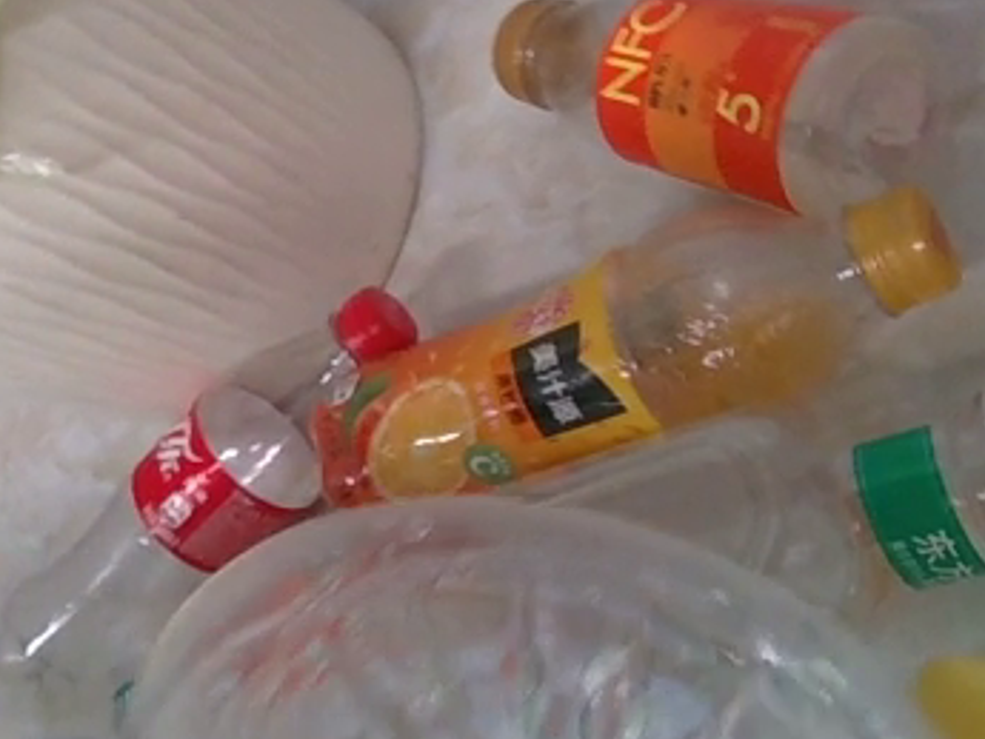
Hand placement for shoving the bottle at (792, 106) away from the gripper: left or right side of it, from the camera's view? left
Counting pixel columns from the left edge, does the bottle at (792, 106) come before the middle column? no
